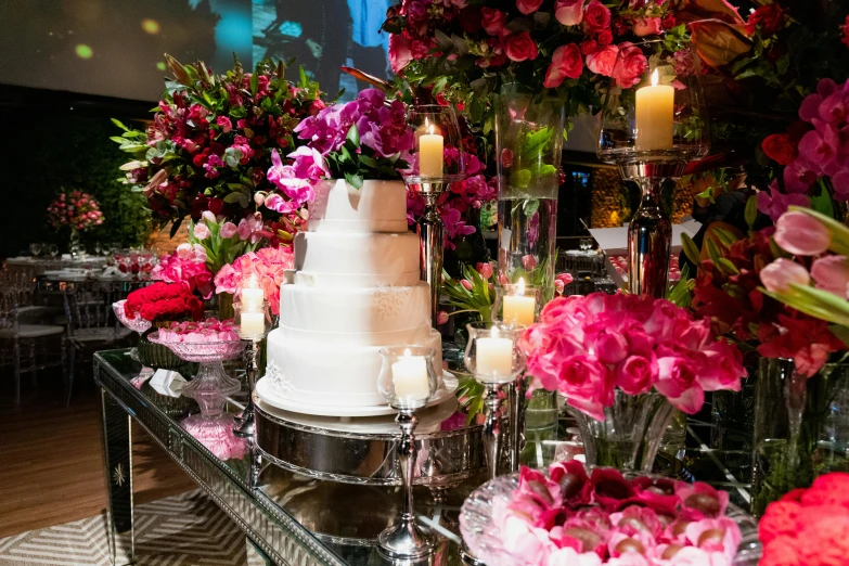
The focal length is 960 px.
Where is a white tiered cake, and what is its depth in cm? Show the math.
Position in the image: (349, 297)
Endpoints: (319, 406), (382, 182)
Size in the image = √((382 - 319)² + (406 - 182)²) = 233 px
Physical size ≈ 45.3 cm
Depth = focal length × physical size / size in the image = 960 × 45.3 / 233 = 186.6 cm
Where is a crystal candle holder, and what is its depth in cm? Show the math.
Position in the image: (406, 396)
Endpoints: (406, 558), (408, 346)
Size in the image = √((408 - 406)² + (558 - 346)²) = 212 px
Physical size ≈ 34.3 cm
Depth = focal length × physical size / size in the image = 960 × 34.3 / 212 = 155.3 cm
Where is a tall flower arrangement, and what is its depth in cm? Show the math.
Position in the image: (219, 143)
Endpoints: (134, 189), (319, 91)
Size in the image = √((319 - 134)² + (189 - 91)²) = 209 px
Physical size ≈ 63.8 cm
Depth = focal length × physical size / size in the image = 960 × 63.8 / 209 = 293.1 cm
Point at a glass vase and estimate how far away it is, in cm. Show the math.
Position in the image: (528, 183)
Endpoints: (526, 90), (543, 300)
Size in the image = √((543 - 526)² + (300 - 90)²) = 211 px
Physical size ≈ 44.2 cm
Depth = focal length × physical size / size in the image = 960 × 44.2 / 211 = 201.1 cm
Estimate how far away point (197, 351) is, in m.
2.46
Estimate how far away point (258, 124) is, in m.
2.93
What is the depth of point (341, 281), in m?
1.88
